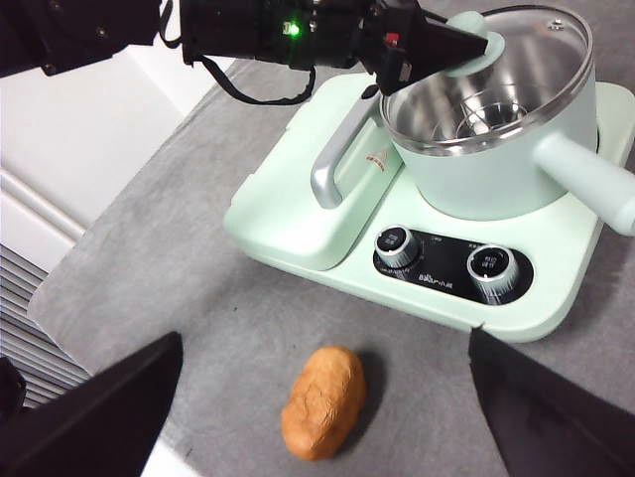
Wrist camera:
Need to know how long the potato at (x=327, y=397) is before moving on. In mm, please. I'd put the potato at (x=327, y=397) at 90 mm.
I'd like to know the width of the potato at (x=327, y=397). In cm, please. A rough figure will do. About 6 cm.
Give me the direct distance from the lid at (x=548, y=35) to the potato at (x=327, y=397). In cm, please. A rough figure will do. About 32 cm.
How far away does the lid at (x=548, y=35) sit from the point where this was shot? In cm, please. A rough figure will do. I'd say 33 cm.
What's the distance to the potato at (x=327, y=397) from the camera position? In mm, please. Around 357 mm.
